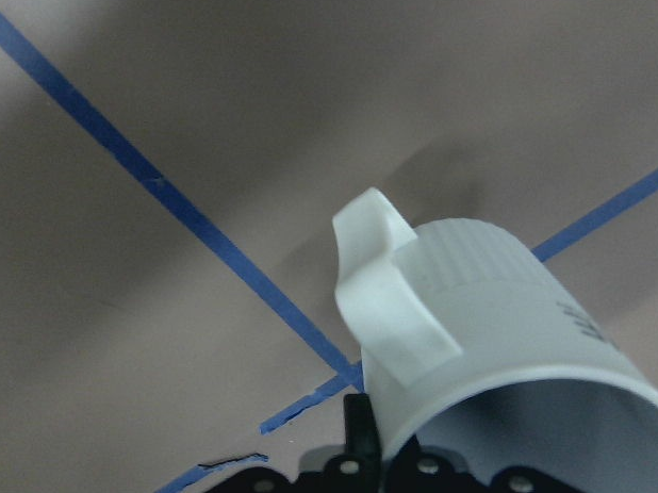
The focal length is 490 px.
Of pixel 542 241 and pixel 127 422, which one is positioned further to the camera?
pixel 127 422

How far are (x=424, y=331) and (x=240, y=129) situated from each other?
0.119 m

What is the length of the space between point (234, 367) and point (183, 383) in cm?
2.8

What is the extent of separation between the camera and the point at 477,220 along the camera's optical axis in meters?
0.202

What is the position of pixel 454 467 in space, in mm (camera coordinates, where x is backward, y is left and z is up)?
(-114, -29, -52)

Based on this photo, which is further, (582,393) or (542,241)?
(542,241)

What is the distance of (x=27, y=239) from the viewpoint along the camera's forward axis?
215 mm

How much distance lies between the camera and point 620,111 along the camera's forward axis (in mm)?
203

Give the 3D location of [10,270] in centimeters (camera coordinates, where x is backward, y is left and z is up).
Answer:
(-22.2, 14.3, -1.1)

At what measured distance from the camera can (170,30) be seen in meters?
0.183

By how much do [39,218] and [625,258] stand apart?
0.872 ft

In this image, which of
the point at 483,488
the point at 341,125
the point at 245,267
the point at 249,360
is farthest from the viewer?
the point at 249,360

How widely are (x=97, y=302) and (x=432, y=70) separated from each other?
0.180 m

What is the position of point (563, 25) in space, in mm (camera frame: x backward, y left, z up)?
(-188, -90, 84)

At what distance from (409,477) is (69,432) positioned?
0.227 meters

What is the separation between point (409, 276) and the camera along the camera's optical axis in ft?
0.516

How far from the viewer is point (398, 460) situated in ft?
0.386

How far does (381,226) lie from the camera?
16.6 centimetres

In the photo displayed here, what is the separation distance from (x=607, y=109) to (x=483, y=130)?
51 millimetres

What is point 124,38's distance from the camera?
18.3cm

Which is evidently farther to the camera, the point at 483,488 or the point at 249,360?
the point at 249,360

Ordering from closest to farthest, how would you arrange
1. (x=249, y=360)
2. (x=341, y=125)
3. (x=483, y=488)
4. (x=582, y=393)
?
(x=483, y=488) < (x=582, y=393) < (x=341, y=125) < (x=249, y=360)

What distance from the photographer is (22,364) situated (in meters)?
0.244
